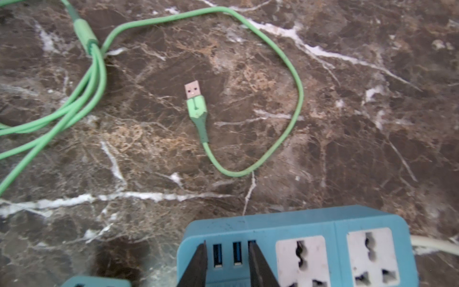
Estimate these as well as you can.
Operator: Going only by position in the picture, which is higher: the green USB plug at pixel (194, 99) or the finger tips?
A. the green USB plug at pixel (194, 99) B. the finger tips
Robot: A
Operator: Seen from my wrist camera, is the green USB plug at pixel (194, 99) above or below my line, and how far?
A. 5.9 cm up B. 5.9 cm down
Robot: A
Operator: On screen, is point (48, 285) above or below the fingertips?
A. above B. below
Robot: B
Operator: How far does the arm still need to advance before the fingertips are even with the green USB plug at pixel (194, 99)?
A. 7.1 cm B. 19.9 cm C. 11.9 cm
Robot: A
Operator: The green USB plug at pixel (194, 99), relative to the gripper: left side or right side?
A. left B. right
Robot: A
